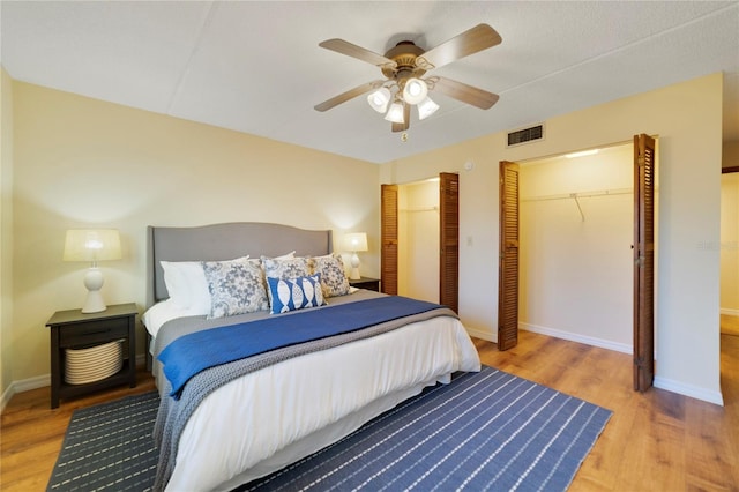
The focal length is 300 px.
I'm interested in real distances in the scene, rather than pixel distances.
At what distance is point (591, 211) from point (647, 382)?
75.3 inches

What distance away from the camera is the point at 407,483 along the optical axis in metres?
1.53

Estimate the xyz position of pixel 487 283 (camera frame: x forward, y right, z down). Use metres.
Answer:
(3.64, 1.45, 0.46)

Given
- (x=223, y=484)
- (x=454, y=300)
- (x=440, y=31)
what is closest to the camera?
(x=223, y=484)

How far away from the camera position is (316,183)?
4.09 metres

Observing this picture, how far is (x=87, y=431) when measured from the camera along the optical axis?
1.91 metres

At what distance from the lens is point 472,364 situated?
2.65 meters

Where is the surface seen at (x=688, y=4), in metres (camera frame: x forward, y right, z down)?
(1.59, 1.70, -1.29)

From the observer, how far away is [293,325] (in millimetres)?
2029

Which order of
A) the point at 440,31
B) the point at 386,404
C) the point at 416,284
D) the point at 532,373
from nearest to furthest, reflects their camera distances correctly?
the point at 440,31 < the point at 386,404 < the point at 532,373 < the point at 416,284

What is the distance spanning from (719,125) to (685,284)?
48.0 inches

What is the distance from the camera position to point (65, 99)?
98.5 inches

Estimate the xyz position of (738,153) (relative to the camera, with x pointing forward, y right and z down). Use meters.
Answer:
(3.55, 4.40, -1.11)

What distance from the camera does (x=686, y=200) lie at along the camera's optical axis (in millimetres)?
2361

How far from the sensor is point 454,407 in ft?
7.23

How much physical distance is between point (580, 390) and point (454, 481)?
157 cm

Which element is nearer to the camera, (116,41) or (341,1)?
(341,1)

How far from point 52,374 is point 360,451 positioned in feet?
7.45

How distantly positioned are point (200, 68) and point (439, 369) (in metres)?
2.87

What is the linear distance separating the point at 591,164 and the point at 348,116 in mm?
2922

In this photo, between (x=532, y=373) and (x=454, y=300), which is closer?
(x=532, y=373)

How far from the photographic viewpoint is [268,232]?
3533mm

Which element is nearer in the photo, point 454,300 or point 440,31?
point 440,31
